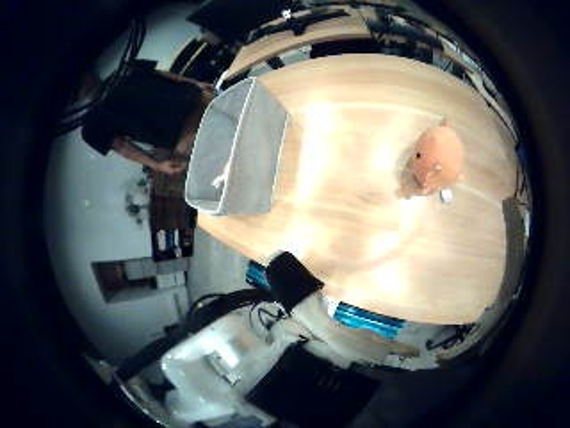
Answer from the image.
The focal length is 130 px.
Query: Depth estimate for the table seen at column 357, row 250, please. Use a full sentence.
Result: The distance between the camera and the table seen at column 357, row 250 comes out to 26.1 cm.
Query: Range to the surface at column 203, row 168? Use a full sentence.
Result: From the viewpoint of this photo, the surface at column 203, row 168 is 39.4 cm away.
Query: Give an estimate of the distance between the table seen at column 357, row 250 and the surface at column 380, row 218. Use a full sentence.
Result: Measured point to point, the table seen at column 357, row 250 and the surface at column 380, row 218 are 8.4 cm apart.
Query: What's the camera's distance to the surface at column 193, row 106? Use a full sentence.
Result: The surface at column 193, row 106 appears at a camera distance of 49.0 cm.
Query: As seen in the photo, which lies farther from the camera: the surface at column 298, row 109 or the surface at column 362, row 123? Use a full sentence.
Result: Depth comparison of the surface at column 298, row 109 and the surface at column 362, row 123: the farther is the surface at column 298, row 109.
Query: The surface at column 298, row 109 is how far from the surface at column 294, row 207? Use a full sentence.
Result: The estimated distance from the surface at column 298, row 109 to the surface at column 294, row 207 is 29.6 cm.
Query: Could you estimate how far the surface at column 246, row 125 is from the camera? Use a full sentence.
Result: The range from the camera to the surface at column 246, row 125 is 24.5 cm.
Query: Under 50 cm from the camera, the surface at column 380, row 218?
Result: yes
